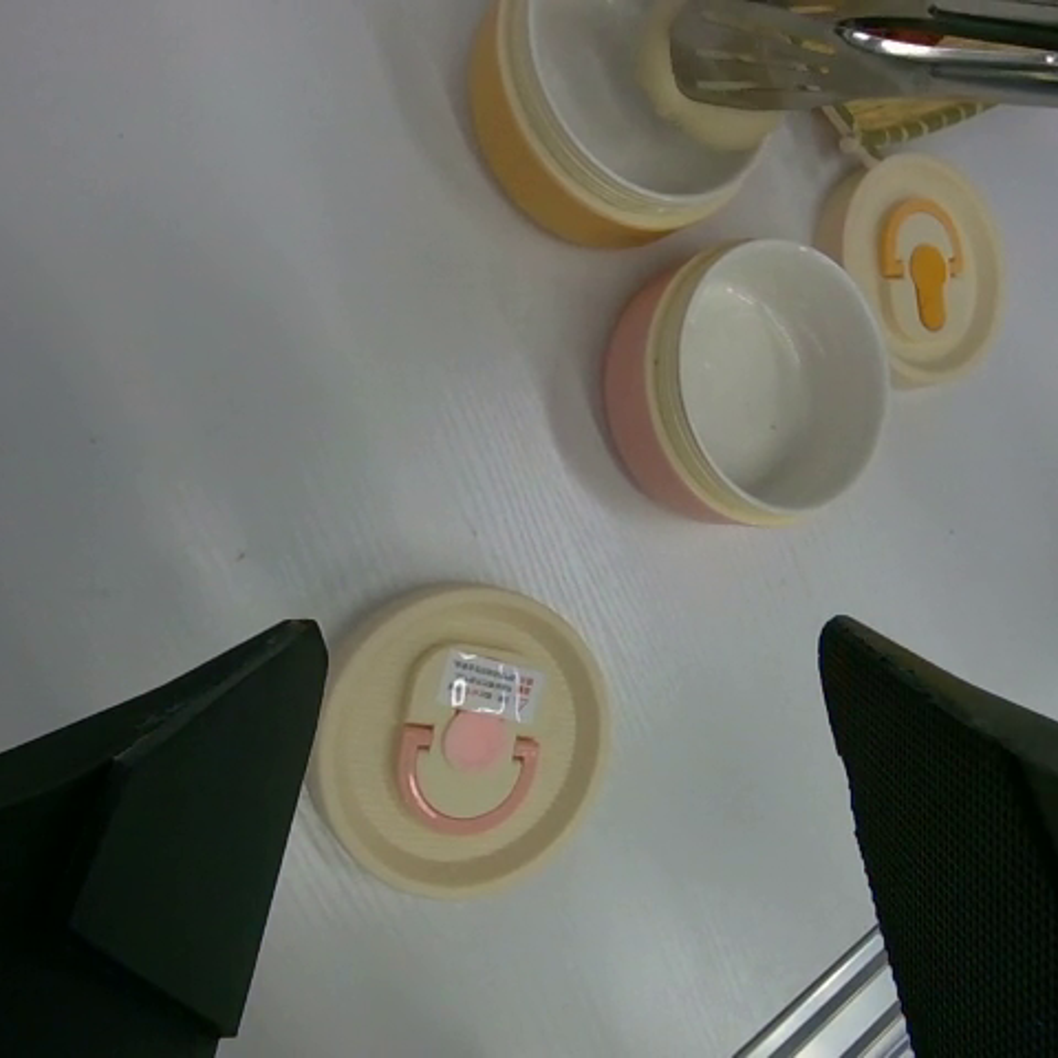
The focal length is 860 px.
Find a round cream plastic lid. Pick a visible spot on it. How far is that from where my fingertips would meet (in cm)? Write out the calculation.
Where the fingertips would meet: pixel (563, 641), depth ≈ 14.9 cm
Round cream plastic lid: pixel (446, 799), depth ≈ 31.3 cm
Ahead = object depth − fingertip depth = 31.3 − 14.9 = 16.4 cm
Right of the fingertips ≈ -4.2 cm
Down from the fingertips ≈ 7.9 cm
Total distance = √(ahead² + right² + down²) = √(16.4² + (-4.2)² + 7.9²) = 18.7 cm
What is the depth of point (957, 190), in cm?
43.8
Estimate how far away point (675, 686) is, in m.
0.38
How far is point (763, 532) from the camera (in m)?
0.40
